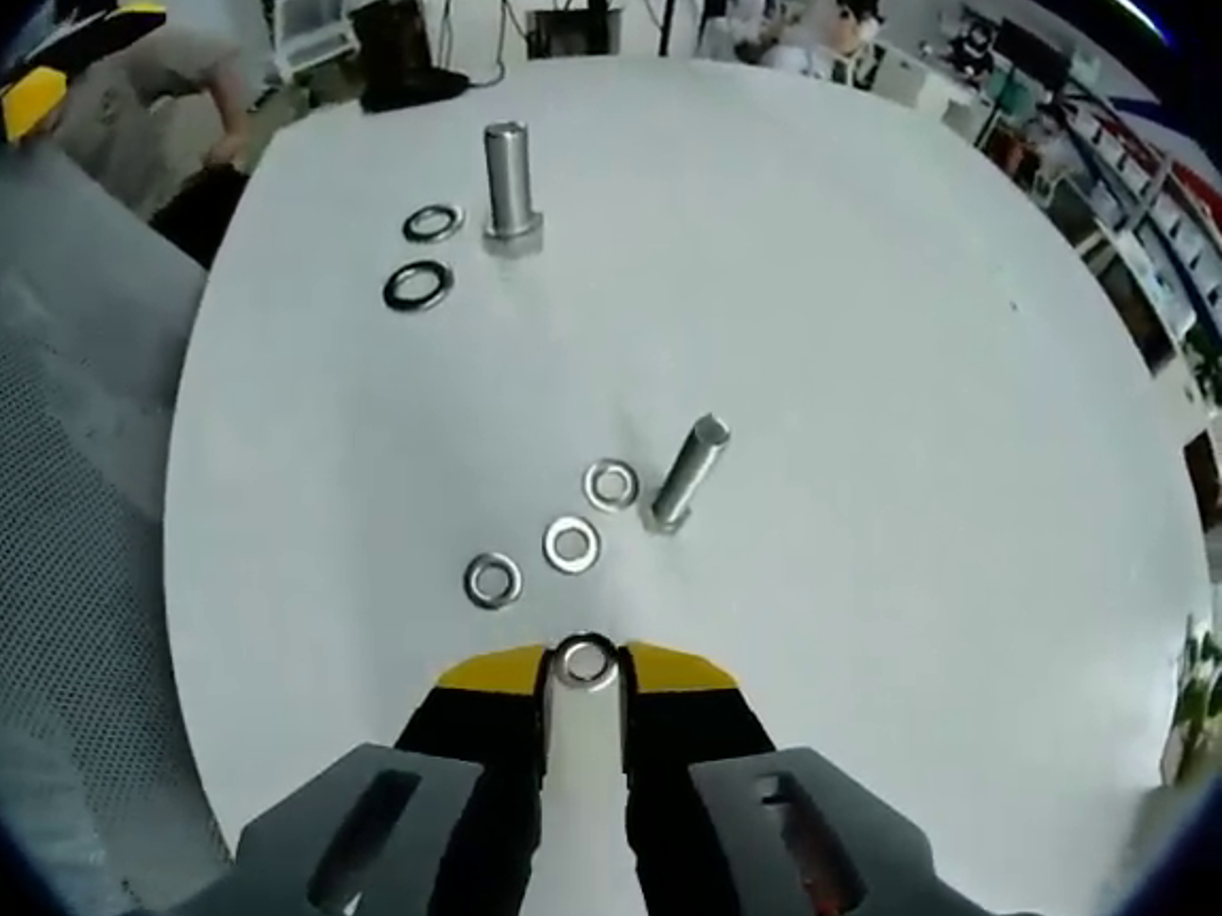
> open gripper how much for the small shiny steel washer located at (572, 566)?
roughly 1.8 centimeters
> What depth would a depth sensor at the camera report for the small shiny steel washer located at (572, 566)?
roughly 14.4 centimeters
